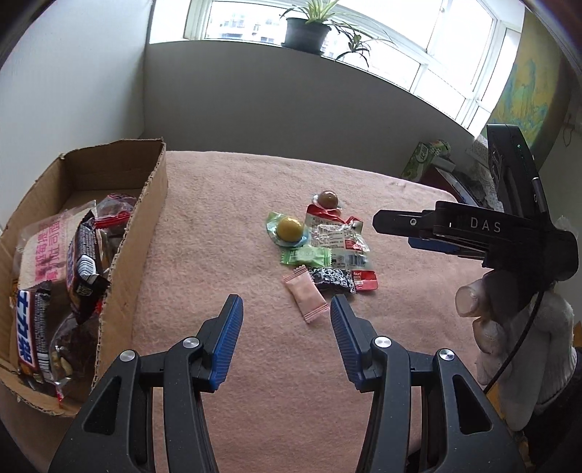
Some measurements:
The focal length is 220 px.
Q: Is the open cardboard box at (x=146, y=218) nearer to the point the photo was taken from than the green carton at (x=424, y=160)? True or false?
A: true
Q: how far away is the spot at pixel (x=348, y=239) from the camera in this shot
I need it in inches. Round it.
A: 9 inches
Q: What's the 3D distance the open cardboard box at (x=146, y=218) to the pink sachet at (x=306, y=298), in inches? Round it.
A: 6 inches
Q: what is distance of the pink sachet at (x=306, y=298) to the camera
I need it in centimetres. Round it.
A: 18 centimetres
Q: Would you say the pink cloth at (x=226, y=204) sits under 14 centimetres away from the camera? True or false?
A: false
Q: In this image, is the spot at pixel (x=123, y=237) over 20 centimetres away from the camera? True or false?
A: false
